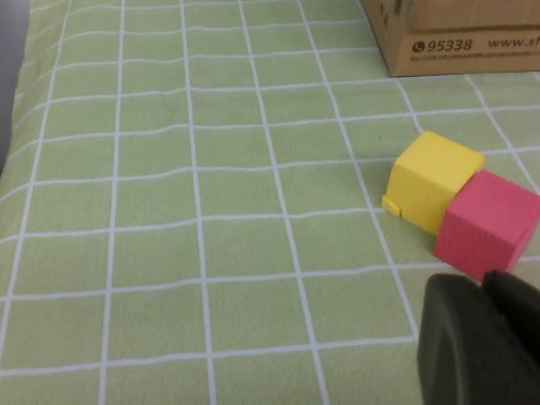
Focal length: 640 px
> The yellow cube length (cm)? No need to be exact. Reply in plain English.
Somewhere around 5cm.
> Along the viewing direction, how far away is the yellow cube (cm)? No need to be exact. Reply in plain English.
About 34cm from the camera.
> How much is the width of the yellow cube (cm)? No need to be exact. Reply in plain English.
Best guess: 3cm.
